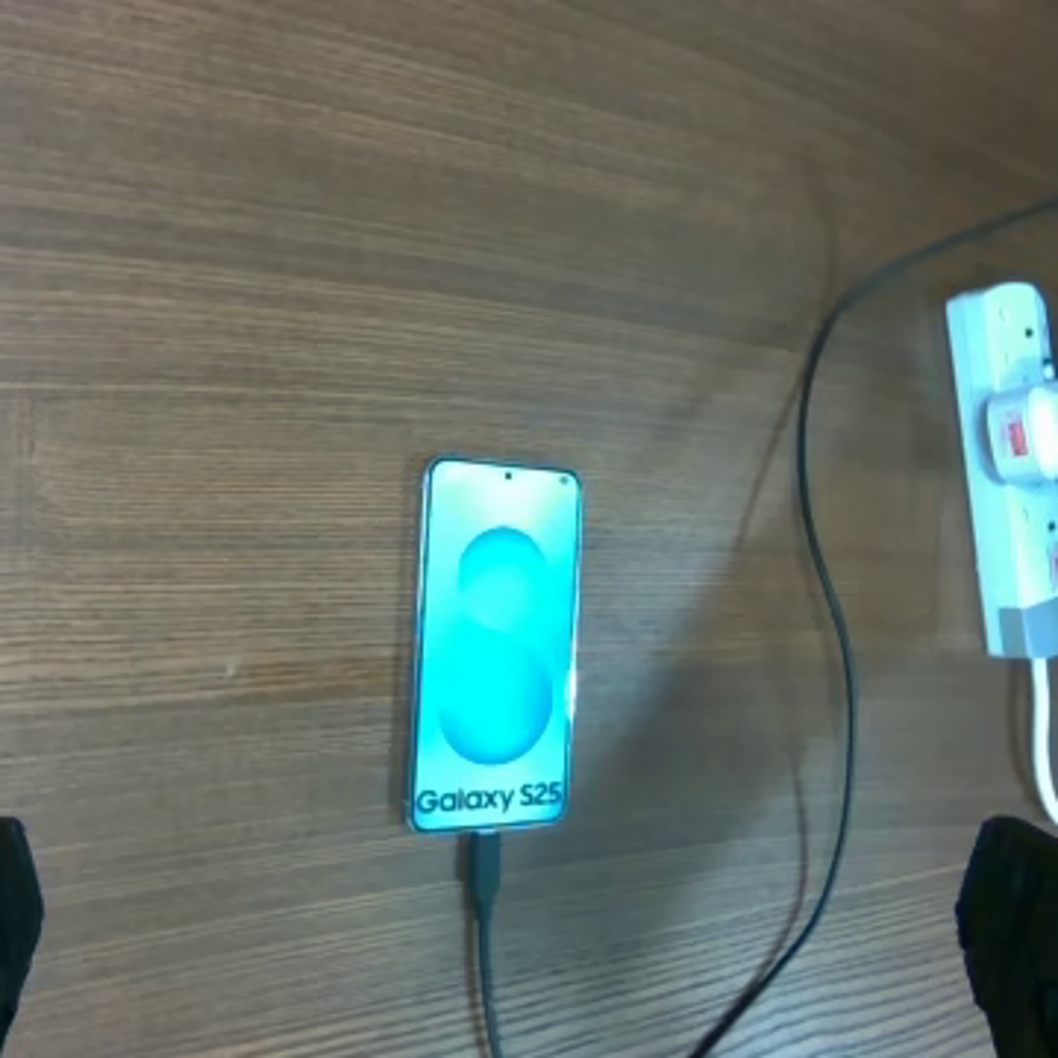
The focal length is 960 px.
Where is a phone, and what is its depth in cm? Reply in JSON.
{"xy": [501, 512], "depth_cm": 38.3}
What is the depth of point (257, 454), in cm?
34.7
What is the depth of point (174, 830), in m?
0.33
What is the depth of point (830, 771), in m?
0.48
